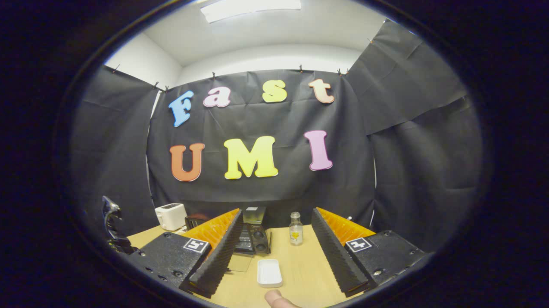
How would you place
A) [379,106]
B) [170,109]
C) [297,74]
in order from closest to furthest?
[379,106], [170,109], [297,74]

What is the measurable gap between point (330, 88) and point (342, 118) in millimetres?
349

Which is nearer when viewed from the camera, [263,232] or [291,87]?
[263,232]

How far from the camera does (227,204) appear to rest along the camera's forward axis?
85.6cm

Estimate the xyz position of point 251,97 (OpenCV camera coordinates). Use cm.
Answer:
(-18.8, -52.1, 101.6)

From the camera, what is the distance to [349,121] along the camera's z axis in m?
0.95

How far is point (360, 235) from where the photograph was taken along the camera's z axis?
0.253 feet

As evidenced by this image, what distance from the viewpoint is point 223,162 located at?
2.997ft

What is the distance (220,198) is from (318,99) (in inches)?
44.62

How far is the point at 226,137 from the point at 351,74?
4.170 ft

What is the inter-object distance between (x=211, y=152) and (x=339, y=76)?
1.40m

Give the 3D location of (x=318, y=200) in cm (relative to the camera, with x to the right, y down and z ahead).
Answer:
(30.6, 36.6, 87.2)

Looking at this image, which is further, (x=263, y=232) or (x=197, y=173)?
(x=197, y=173)

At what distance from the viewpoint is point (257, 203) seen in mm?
862

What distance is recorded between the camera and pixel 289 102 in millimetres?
1011

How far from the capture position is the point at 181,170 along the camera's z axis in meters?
0.85

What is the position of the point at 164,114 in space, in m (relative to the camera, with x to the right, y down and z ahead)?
(-0.933, -0.387, 0.849)

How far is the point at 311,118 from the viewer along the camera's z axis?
976 mm

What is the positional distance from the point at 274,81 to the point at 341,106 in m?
0.62

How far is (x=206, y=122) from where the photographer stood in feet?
3.12

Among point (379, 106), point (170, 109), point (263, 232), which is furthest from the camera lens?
point (170, 109)

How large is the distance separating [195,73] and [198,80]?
1.176ft
